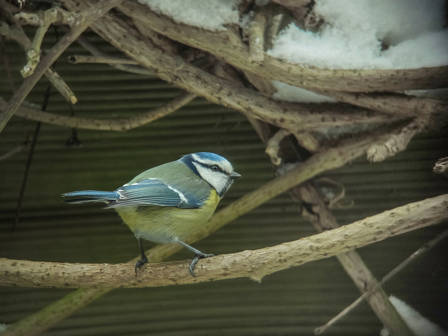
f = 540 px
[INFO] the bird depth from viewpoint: 13.3 inches
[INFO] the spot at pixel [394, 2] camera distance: 13.5 inches
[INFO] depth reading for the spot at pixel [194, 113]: 17.6 inches
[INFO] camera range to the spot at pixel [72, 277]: 13.0 inches
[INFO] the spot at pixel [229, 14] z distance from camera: 13.9 inches
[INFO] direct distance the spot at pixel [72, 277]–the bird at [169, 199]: 3.0 inches
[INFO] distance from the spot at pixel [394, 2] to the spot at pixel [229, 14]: 4.1 inches
